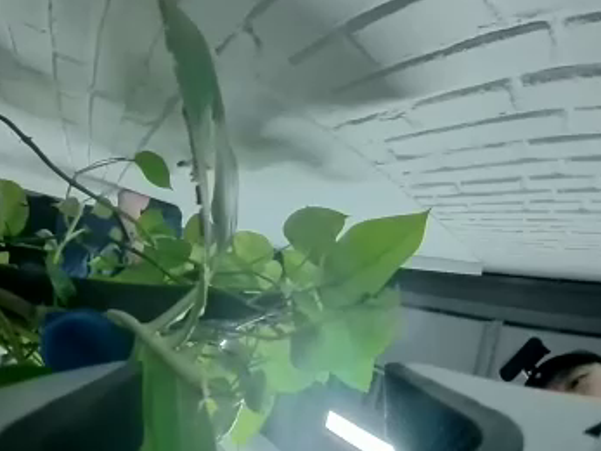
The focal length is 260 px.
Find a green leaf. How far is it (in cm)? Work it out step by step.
Position in the image: (374, 247)
Opposite edges: (324, 299), (408, 215)
Apparent size = sqrt((408 - 324)^2 + (299 - 215)^2) = 119 px
True size ≈ 19.0 cm
Distance from the camera = focal length * true size / apparent size = 260 * 19.0 / 119 = 41.5 cm
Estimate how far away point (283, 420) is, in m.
3.290
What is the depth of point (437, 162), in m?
0.406
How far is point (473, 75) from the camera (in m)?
0.207
